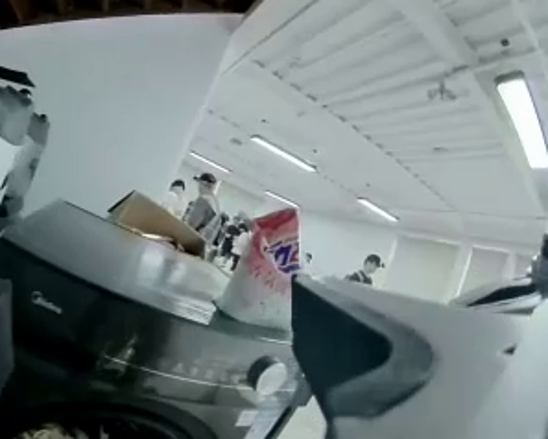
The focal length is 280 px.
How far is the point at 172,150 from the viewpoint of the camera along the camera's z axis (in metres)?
1.709

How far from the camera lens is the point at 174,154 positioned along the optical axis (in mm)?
1725

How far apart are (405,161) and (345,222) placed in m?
3.342

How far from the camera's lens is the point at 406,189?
467.3 centimetres

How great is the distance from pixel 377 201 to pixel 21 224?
19.784 feet

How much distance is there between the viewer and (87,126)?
4.280 ft

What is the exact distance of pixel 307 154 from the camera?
4589 mm

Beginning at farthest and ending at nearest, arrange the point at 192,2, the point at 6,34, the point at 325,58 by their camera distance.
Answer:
the point at 325,58 → the point at 192,2 → the point at 6,34

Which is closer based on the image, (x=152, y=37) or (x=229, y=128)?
(x=152, y=37)

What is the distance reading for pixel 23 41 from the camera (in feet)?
3.026

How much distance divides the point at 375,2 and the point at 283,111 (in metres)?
1.929

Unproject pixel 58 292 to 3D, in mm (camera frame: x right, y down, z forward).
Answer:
(-263, 113, 290)

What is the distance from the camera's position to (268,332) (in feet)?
1.702

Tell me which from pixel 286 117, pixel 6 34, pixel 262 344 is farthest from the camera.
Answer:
pixel 286 117

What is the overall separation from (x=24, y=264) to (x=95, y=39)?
5.430ft

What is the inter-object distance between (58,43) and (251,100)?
2.467 meters

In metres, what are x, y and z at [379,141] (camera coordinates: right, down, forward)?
(1.328, -0.895, 3.519)

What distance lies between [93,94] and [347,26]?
1.841 metres

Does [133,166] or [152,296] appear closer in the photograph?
[152,296]

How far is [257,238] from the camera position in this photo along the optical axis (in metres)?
0.576

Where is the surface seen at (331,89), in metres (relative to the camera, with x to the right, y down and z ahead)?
(0.632, -1.237, 2.698)

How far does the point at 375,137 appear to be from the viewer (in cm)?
347.1
